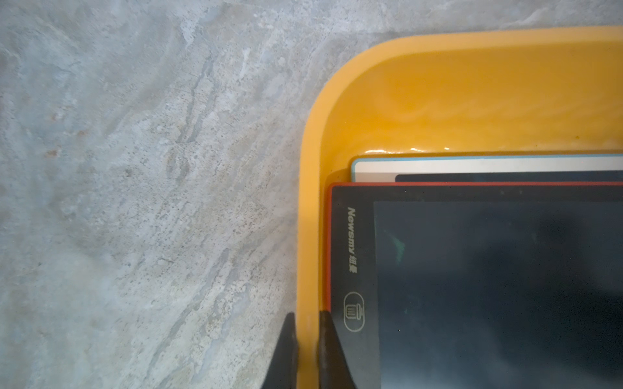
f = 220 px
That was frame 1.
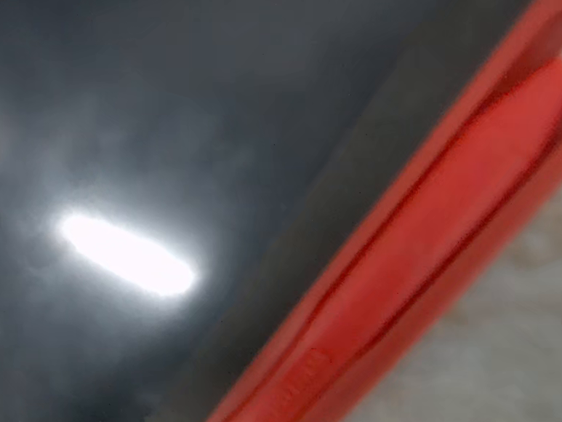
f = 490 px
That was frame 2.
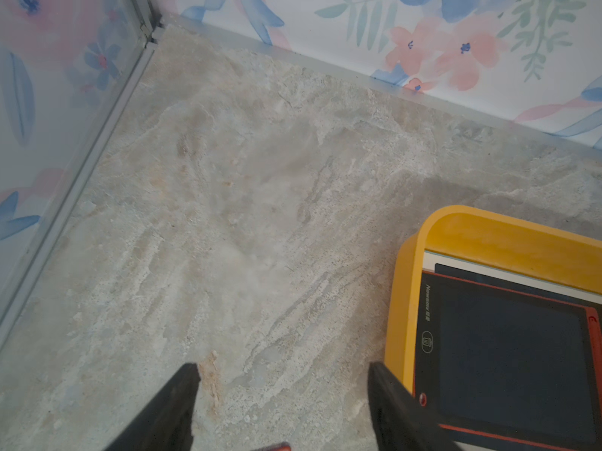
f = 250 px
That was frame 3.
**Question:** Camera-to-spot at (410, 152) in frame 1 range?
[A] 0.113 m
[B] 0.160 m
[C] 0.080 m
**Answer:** [B] 0.160 m

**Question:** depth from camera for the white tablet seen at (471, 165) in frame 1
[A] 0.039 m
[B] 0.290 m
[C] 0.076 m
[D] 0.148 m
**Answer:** [D] 0.148 m

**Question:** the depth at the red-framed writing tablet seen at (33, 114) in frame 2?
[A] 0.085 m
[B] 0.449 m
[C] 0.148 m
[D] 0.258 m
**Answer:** [A] 0.085 m

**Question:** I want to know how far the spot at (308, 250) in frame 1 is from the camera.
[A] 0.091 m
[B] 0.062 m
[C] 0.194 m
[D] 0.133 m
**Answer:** [A] 0.091 m

